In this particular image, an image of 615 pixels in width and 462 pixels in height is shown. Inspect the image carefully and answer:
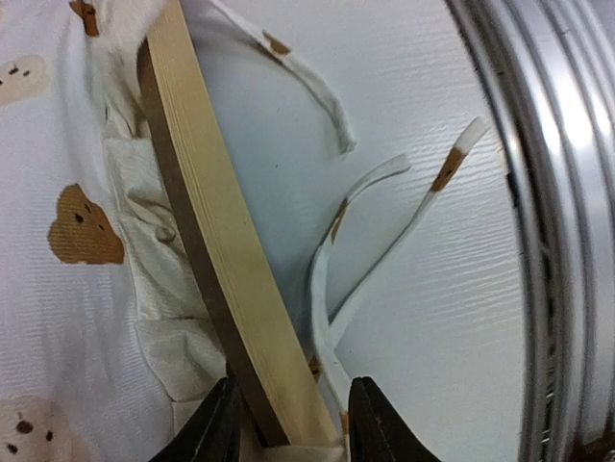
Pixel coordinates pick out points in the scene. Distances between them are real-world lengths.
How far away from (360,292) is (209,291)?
0.107 metres

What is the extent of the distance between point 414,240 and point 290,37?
0.542ft

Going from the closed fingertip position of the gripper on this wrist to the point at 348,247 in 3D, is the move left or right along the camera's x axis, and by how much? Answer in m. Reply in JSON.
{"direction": "right", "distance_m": 0.032}

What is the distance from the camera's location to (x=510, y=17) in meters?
0.162

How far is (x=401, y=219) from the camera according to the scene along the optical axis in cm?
19.5

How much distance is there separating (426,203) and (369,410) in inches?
5.77

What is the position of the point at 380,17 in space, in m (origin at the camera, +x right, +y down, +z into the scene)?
(0.058, -0.147, 0.195)

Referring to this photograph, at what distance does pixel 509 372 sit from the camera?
0.578 ft

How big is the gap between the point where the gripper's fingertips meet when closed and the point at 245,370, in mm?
37

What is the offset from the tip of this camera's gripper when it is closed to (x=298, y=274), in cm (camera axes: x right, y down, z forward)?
(0.0, -2.1, 11.8)

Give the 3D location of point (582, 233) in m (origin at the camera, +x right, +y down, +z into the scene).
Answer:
(0.182, 0.005, 0.154)

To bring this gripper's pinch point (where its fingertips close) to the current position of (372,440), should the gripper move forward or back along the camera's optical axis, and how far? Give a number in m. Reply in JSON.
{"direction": "back", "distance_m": 0.031}

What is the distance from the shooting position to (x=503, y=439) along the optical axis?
17.5 cm

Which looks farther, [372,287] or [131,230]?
[372,287]

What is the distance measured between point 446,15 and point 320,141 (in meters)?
0.133

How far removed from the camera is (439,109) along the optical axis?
0.188m

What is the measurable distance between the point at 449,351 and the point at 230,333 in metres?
0.146

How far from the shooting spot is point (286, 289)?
8.37 inches

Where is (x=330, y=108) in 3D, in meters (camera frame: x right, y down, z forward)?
(0.021, -0.077, 0.205)

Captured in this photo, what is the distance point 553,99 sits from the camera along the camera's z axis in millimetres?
157

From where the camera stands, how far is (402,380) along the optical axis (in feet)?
0.639

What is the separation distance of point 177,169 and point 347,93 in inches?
5.02

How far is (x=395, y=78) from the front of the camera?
194mm

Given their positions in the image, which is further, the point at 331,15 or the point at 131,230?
the point at 331,15
